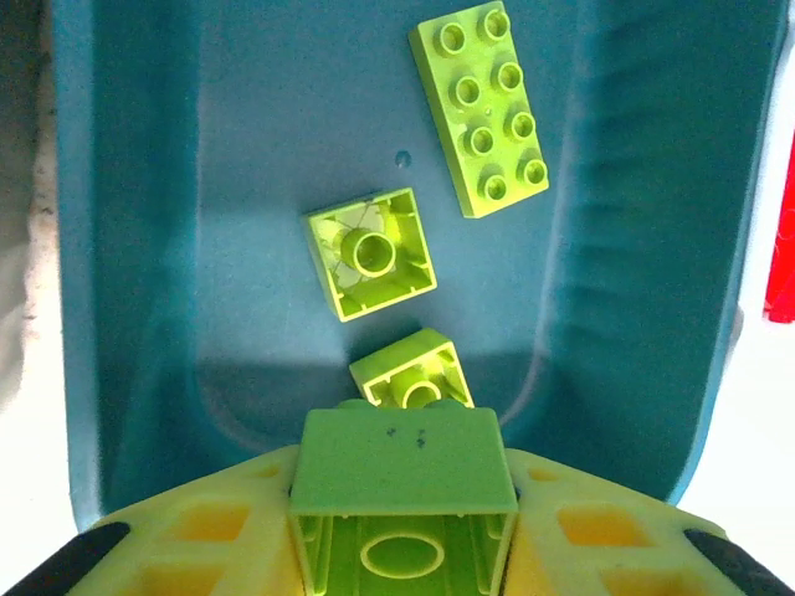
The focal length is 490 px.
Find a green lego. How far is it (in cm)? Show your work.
Position in the image: (465, 55)
Endpoints: (436, 124), (526, 96)
Apparent size = sqrt((526 - 436)**2 + (124 - 96)**2) = 94 px
True size ~ 3.2 cm
Distance from the camera = focal length * true size / apparent size = 490 * 3.2 / 94 = 16.7 cm
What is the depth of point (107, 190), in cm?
8.9
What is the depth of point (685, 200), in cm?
14.6
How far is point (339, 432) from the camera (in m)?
0.076
